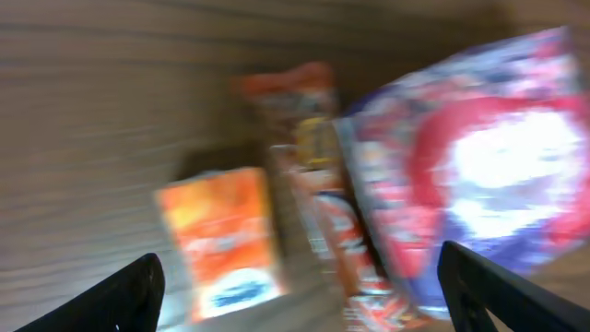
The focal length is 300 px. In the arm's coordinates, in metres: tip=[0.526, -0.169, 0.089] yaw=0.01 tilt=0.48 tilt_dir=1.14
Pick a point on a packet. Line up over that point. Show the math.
Packet: pixel (467, 178)
Where the gripper would land: (268, 236)
Gap right in the image ≈ 0.093 m
Gap up in the image ≈ 0.029 m
Image right, in the arm's axes = (cos(yaw), sin(yaw)) = (cos(0.01), sin(0.01)) = (1.000, 0.010)
Image up, in the arm's axes = (-sin(yaw), cos(yaw)) = (-0.010, 1.000)
Move = gap right × image right + gap up × image up = 0.093 × (1.000, 0.010) + 0.029 × (-0.010, 1.000) = (0.093, 0.030) m
New position = tip + move = (0.526, -0.169) + (0.093, 0.030) = (0.619, -0.139) m
Length of the move = √(0.093² + 0.030²) = 0.098 m
Lined up before moving (within 0.02 m)? 0.098 ≥ 0.02, so no
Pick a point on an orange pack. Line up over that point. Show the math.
Orange pack: pixel (216, 208)
Where the gripper would land: (268, 236)
Gap right in the image ≈ -0.025 m
Gap up in the image ≈ 0.013 m
Image right, in the arm's axes = (cos(yaw), sin(yaw)) = (cos(0.01), sin(0.01)) = (1.000, 0.010)
Image up, in the arm's axes = (-sin(yaw), cos(yaw)) = (-0.010, 1.000)
Move = gap right × image right + gap up × image up = -0.025 × (1.000, 0.010) + 0.013 × (-0.010, 1.000) = (-0.025, 0.013) m
New position = tip + move = (0.526, -0.169) + (-0.025, 0.013) = (0.501, -0.156) m
Length of the move = √((-0.025)² + 0.013²) = 0.028 m
Lined up before moving (within 0.02 m)? 0.028 ≥ 0.02, so no
